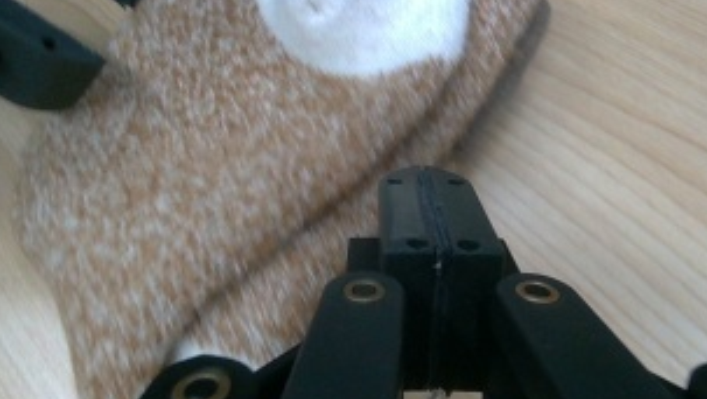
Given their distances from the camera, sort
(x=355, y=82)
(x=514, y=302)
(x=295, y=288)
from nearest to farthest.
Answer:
1. (x=514, y=302)
2. (x=295, y=288)
3. (x=355, y=82)

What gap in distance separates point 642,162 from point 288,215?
12.2 cm

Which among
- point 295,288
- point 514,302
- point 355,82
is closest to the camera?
point 514,302

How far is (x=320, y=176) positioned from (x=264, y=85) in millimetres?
31

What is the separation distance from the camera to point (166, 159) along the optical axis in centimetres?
14.0

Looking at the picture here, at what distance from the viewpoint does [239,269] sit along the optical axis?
12.2cm

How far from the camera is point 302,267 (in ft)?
0.408

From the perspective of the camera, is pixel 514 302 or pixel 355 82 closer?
pixel 514 302

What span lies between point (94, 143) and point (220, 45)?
45 mm

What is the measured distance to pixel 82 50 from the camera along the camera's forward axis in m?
0.122

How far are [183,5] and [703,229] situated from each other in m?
0.172

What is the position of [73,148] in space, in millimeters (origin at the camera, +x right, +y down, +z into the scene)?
(-80, -15, 147)

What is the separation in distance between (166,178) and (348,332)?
0.095 metres

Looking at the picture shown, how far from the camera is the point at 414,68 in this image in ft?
0.455

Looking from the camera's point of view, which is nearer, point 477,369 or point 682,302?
point 477,369

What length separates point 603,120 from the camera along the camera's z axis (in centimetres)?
17.7

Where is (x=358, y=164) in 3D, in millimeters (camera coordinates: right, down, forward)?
(1, -9, 136)

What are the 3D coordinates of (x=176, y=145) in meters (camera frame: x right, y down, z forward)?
(-0.049, -0.015, 0.141)

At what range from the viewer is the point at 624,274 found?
5.94 inches

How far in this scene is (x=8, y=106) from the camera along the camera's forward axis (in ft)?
0.684

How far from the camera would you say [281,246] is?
0.126 metres
